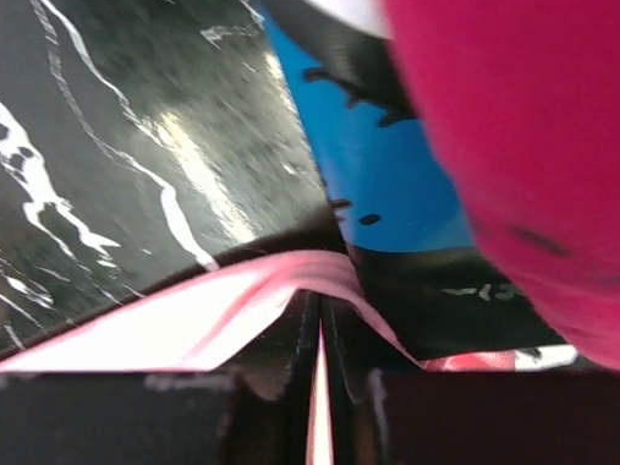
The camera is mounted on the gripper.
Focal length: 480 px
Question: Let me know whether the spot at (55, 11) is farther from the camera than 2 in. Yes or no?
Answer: yes

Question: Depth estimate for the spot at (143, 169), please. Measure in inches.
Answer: 5.6 in or so.

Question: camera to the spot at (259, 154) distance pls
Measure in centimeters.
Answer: Roughly 12.9 cm from the viewpoint.

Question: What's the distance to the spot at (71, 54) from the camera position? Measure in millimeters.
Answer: It's about 124 mm away.

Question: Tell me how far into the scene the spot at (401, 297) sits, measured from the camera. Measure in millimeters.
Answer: 124 mm.

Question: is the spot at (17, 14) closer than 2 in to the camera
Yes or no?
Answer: no

